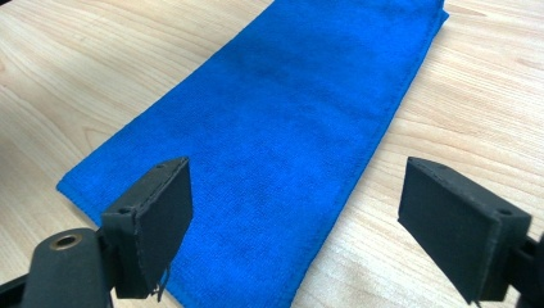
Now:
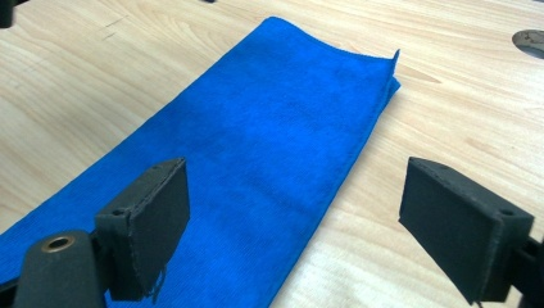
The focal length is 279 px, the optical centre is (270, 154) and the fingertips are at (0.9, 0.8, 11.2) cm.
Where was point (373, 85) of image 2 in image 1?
[423, 16]
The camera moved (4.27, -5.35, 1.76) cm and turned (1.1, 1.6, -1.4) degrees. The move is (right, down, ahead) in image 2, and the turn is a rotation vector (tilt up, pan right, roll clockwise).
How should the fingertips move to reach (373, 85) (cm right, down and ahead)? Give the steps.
Match in image 1: (423, 16)
Lens distortion: small
With the camera's turn undone = (423, 16) rotated by (-1.1, -1.6, 1.4) degrees = (415, 28)
Shift in y = 28 - 85 = -57 px
Pixels from centre = 28 - 154 = -126 px
Depth = (focal length * move down - pixels from centre * move ahead) / shift = (279 * (-5.35) - (-126) * 1.76) / (-57) = (-1492.65 - (-221.76)) / (-57) = -1270.89 / (-57) = 22.3 cm
Right of the camera = (x - centre x) * depth / focal length = (373 - 270) * 22.3 / 279 = 8.2 cm
Down from the camera = (y - centre y) * depth / focal length = (85 - 154) * 22.3 / 279 = -5.5 cm
Offset = (right, down, depth) - fingertips = (8.2, -5.5, 22.3) - (0.9, 0.8, 11.2) = (7.3, -6.3, 11.1) cm
Between the fingers? no
